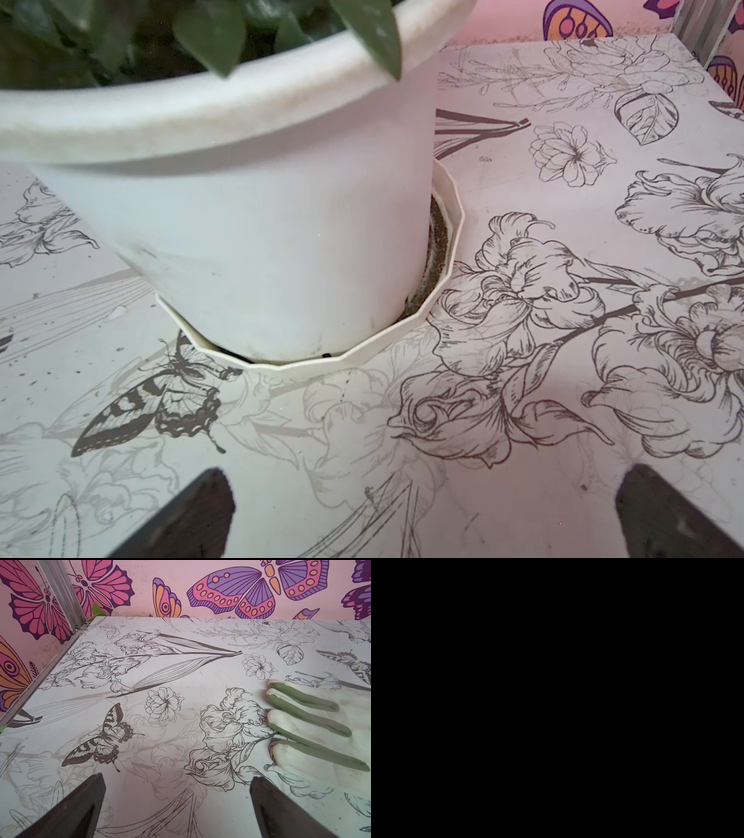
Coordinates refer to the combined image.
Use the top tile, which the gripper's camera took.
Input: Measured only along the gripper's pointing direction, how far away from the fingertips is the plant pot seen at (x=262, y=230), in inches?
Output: 1.7 inches ahead.
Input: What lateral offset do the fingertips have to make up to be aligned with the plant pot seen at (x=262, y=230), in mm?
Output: For the plant pot seen at (x=262, y=230): 47 millimeters left.
